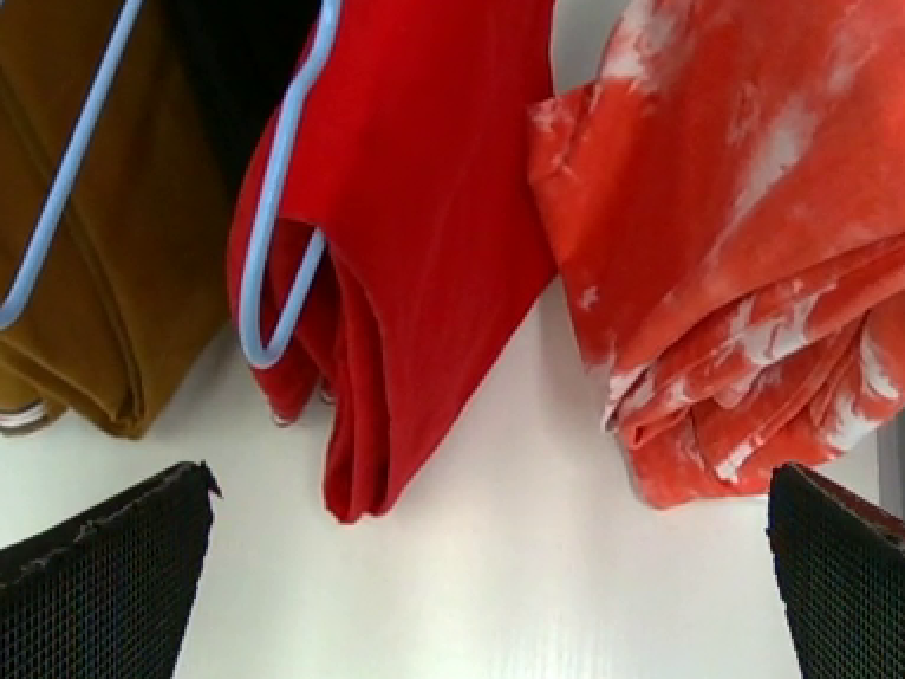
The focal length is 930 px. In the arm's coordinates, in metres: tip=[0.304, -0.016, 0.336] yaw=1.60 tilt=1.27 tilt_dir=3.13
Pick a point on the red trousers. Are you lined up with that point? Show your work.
Red trousers: pixel (435, 88)
Where the gripper would land if lowered vertically: (415, 652)
Error right in the image: about -0.006 m (as if seen from straight overhead; perspective puts the point's pixel right of the landing spot)
Error up in the image: about 0.130 m
Image right, in the arm's axes = (cos(yaw), sin(yaw)) = (cos(1.60), sin(1.60)) = (-0.029, 1.000)
Image up, in the arm's axes = (-sin(yaw), cos(yaw)) = (-1.000, -0.029)
Move = error right * image right + error up * image up = -0.006 * (-0.029, 1.000) + 0.130 * (-1.000, -0.029) = (-0.130, -0.010) m
Goal = tip + move = (0.304, -0.016) + (-0.130, -0.010) = (0.174, -0.026) m
Distance to move = sqrt((-0.130)^2 + (-0.010)^2) = 0.130 m
Lined up (within 0.02 m)? 0.130 >= 0.02, so no
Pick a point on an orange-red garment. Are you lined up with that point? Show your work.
Orange-red garment: pixel (814, 157)
Where the gripper would land if lowered vertically: (415, 652)
Error right in the image: about 0.108 m
Error up in the image: about 0.122 m
Image right, in the arm's axes = (cos(yaw), sin(yaw)) = (cos(1.60), sin(1.60)) = (-0.029, 1.000)
Image up, in the arm's axes = (-sin(yaw), cos(yaw)) = (-1.000, -0.029)
Move = error right * image right + error up * image up = 0.108 * (-0.029, 1.000) + 0.122 * (-1.000, -0.029) = (-0.125, 0.104) m
Goal = tip + move = (0.304, -0.016) + (-0.125, 0.104) = (0.179, 0.088) m
Distance to move = sqrt((-0.125)^2 + 0.104^2) = 0.163 m
Lined up (within 0.02 m)? 0.163 >= 0.02, so no
